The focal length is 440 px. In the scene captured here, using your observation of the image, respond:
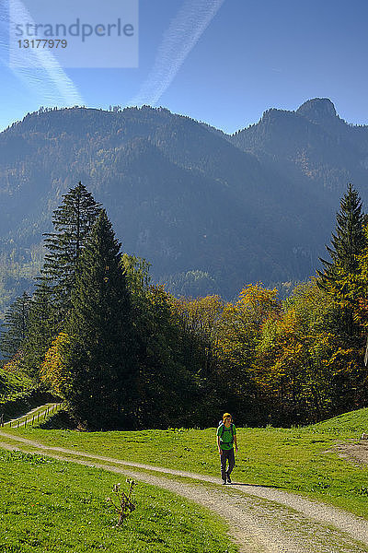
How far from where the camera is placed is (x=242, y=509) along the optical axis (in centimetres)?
1762

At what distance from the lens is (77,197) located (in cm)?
6175

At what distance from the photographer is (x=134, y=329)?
51.4 meters

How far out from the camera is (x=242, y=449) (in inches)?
1165

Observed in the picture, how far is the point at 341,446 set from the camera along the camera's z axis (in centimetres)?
2794

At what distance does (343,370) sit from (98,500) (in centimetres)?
3967

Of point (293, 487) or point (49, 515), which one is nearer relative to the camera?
point (49, 515)

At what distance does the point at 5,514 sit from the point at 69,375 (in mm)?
34862

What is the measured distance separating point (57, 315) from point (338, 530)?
5207 cm

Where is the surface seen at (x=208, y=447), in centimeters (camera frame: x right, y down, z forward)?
(166, 1164, 3031)

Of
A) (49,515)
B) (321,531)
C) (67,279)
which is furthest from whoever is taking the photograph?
(67,279)

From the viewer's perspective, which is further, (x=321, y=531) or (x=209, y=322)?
(x=209, y=322)

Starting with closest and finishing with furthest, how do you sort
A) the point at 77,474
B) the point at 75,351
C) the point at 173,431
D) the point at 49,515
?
the point at 49,515 → the point at 77,474 → the point at 173,431 → the point at 75,351

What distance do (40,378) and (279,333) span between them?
106ft

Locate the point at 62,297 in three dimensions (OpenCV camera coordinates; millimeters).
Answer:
(-16668, 2830, 60781)

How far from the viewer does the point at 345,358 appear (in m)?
50.3

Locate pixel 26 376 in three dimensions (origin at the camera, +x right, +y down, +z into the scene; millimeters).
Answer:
(-25978, 16435, 73188)

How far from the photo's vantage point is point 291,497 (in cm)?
1967

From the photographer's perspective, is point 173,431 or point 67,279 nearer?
point 173,431

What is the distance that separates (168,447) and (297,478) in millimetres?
10718

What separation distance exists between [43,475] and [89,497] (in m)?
3.66

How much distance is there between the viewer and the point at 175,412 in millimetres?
48812

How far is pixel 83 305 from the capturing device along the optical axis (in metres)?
48.3
